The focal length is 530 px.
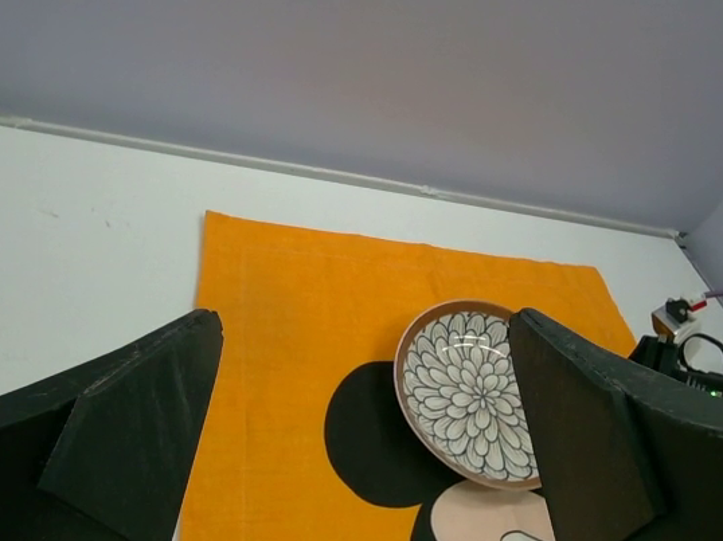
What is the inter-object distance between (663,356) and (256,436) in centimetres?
38.4

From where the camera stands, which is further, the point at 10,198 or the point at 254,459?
the point at 10,198

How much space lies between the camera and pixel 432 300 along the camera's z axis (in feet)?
2.069

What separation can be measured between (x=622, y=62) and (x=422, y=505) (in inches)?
24.10

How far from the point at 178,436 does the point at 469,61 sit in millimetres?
644

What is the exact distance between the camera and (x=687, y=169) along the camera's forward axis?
0.845 meters

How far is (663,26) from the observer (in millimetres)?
648

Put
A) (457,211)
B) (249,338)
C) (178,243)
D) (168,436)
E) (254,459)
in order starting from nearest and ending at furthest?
(168,436), (254,459), (249,338), (178,243), (457,211)

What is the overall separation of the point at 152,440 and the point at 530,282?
0.660m

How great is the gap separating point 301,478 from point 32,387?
0.383 metres

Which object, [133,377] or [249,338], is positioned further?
[249,338]

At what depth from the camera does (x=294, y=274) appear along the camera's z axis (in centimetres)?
59.4

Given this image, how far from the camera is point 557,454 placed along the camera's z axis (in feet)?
0.367

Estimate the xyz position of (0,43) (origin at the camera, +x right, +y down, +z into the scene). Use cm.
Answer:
(-39.6, -25.0, 58.5)

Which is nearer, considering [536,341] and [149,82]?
[536,341]

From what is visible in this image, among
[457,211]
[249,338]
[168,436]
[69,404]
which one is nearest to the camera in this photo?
[69,404]

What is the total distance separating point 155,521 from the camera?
11.2 cm

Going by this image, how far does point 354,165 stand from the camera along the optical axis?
30.07 inches

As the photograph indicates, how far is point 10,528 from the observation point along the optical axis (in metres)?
0.071

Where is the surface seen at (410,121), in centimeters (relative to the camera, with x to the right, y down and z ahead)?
(6.8, -20.6, 71.8)

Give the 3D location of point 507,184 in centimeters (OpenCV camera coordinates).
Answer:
(23.2, -13.7, 82.5)

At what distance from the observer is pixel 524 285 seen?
702 mm

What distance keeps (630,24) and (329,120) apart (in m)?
0.406
